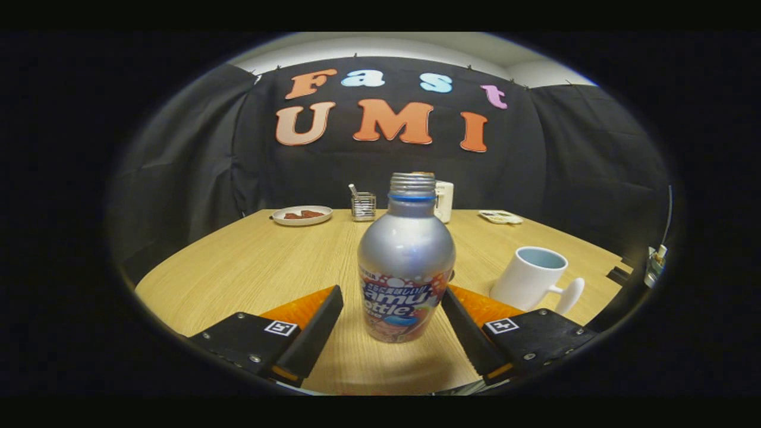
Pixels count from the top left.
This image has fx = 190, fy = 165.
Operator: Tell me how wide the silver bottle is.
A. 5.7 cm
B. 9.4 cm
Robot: A. 5.7 cm
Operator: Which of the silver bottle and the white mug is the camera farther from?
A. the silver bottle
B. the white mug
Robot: B. the white mug
